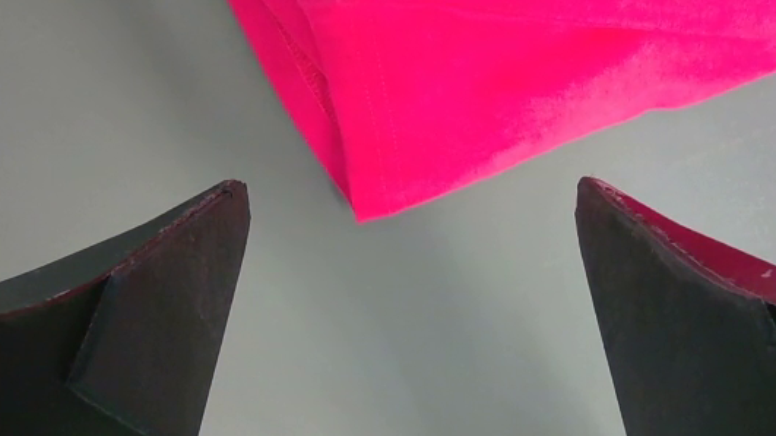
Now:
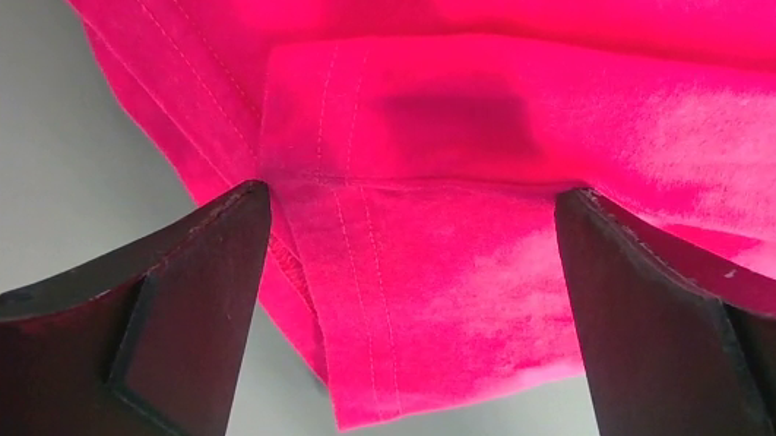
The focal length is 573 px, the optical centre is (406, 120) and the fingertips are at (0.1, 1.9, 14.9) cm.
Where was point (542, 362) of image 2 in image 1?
[510, 145]
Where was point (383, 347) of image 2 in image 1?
[388, 144]
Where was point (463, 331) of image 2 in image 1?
[450, 126]
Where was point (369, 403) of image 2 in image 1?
[379, 196]
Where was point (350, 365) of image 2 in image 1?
[363, 161]
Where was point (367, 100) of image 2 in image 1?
out of view
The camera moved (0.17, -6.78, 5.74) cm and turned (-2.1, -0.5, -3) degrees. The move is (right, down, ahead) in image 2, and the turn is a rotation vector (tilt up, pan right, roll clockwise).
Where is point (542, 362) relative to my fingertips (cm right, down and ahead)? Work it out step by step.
In image 1: (510, 145)
Lens distortion: small
Without the rotation = (510, 145) rotated by (2.1, 0.5, 3) degrees = (514, 130)
Parallax in y = 130 - 362 = -232 px
Pixels from centre = 130 - 120 = 10 px
Depth = (focal length * move down - pixels from centre * move ahead) / parallax = (573 * (-6.78) - 10 * 5.74) / (-232) = (-3884.94 - 57.4) / (-232) = -3942.34 / (-232) = 17.0 cm
Right of the camera = (x - centre x) * depth / focal length = (542 - 406) * 17.0 / 573 = 4.0 cm
Down from the camera = (y - centre y) * depth / focal length = (362 - 120) * 17.0 / 573 = 7.2 cm
Offset = (right, down, depth) - fingertips = (4.0, 7.2, 17.0) - (0.1, 1.9, 14.9) = (3.9, 5.3, 2.1) cm
Would closing now pinch that exact spot? no
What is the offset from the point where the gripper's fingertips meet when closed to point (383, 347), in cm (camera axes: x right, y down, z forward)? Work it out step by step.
In image 1: (388, 144)
Lens distortion: small
Without the rotation = (388, 144) rotated by (2.1, 0.5, 3) degrees = (392, 122)
Parallax in y = 122 - 347 = -225 px
Pixels from centre = 122 - 120 = 2 px
Depth = (focal length * move down - pixels from centre * move ahead) / parallax = (573 * (-6.78) - 2 * 5.74) / (-225) = (-3884.94 - 11.48) / (-225) = -3896.42 / (-225) = 17.3 cm
Right of the camera = (x - centre x) * depth / focal length = (383 - 406) * 17.3 / 573 = -0.7 cm
Down from the camera = (y - centre y) * depth / focal length = (347 - 120) * 17.3 / 573 = 6.9 cm
Offset = (right, down, depth) - fingertips = (-0.7, 6.9, 17.3) - (0.1, 1.9, 14.9) = (-0.8, 5.0, 2.4) cm
Would closing now pinch that exact spot? no
